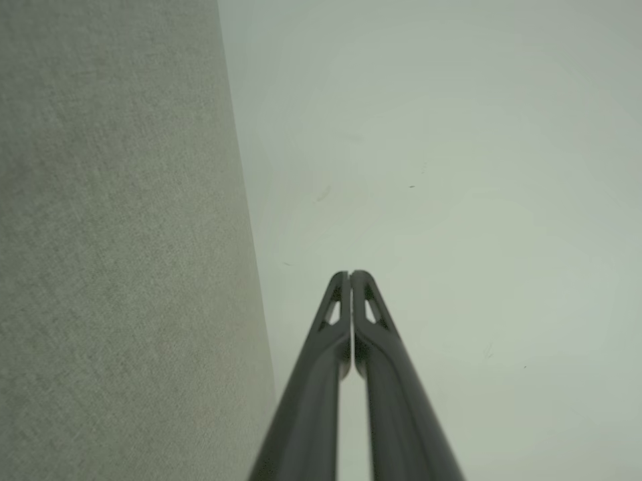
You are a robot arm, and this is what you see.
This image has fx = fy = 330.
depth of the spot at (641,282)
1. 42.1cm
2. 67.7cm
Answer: 2
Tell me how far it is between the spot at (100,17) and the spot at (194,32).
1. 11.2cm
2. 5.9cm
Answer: 1
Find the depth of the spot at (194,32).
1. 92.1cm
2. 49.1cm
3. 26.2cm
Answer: 3
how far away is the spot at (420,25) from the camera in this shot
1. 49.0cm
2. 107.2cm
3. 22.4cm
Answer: 1
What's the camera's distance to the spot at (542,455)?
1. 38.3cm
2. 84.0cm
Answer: 2
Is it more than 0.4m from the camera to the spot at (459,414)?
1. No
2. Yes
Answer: 2
